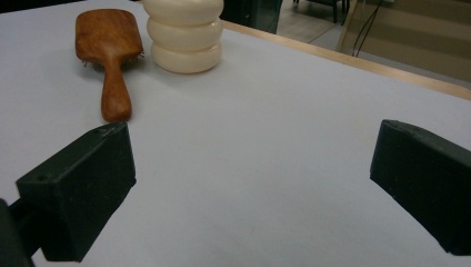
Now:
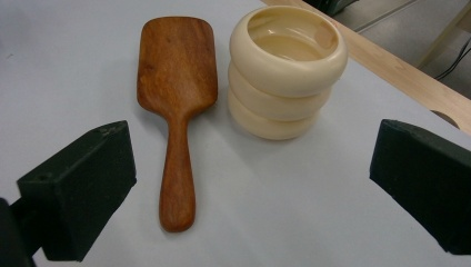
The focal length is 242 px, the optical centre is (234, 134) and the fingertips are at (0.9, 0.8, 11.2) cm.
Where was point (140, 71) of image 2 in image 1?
[77, 38]
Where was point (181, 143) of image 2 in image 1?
[115, 71]
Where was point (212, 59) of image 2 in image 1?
[135, 29]
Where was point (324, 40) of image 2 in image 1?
out of view
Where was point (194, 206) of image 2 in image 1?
[130, 103]
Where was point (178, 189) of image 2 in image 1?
[115, 93]
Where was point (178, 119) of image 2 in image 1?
[111, 58]
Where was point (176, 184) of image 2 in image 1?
[113, 90]
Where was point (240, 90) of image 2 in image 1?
[159, 36]
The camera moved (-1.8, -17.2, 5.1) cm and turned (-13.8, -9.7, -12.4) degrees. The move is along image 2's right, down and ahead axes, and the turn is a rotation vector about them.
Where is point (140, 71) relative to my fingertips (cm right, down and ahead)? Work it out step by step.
Same point in image 1: (77, 38)
Lens distortion: small
With the camera's turn undone = (77, 38) rotated by (13.8, 9.7, 12.4) degrees = (143, -56)
Shift in y = -56 − 71 = -127 px
Pixels from centre = -56 − 134 = -190 px
Depth = (focal length × move down − pixels from centre × move ahead) ÷ shift = (242 × (-17.2) − (-190) × 5.1) ÷ (-127) = (-4162.4 − (-969)) ÷ (-127) = -3193.4 ÷ (-127) = 25.1 cm
Right of the camera = (x − centre x) × depth ÷ focal length = (140 − 234) × 25.1 ÷ 242 = -9.7 cm
Down from the camera = (y − centre y) × depth ÷ focal length = (71 − 134) × 25.1 ÷ 242 = -6.5 cm
Offset = (right, down, depth) − fingertips = (-9.7, -6.5, 25.1) − (0.9, 0.8, 11.2) = (-10.6, -7.3, 13.9) cm
Between the fingers? no
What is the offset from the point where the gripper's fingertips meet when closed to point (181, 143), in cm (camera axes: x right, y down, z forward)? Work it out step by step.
Same point in image 1: (115, 71)
Lens distortion: small
With the camera's turn undone = (115, 71) rotated by (13.8, 9.7, 12.4) degrees = (175, -12)
Shift in y = -12 − 143 = -155 px
Pixels from centre = -12 − 134 = -146 px
Depth = (focal length × move down − pixels from centre × move ahead) ÷ shift = (242 × (-17.2) − (-146) × 5.1) ÷ (-155) = (-4162.4 − (-744.6)) ÷ (-155) = -3417.8 ÷ (-155) = 22.1 cm
Right of the camera = (x − centre x) × depth ÷ focal length = (181 − 234) × 22.1 ÷ 242 = -4.8 cm
Down from the camera = (y − centre y) × depth ÷ focal length = (143 − 134) × 22.1 ÷ 242 = 0.8 cm
Offset = (right, down, depth) − fingertips = (-4.8, 0.8, 22.1) − (0.9, 0.8, 11.2) = (-5.7, 0.0, 10.9) cm
Between the fingers? no
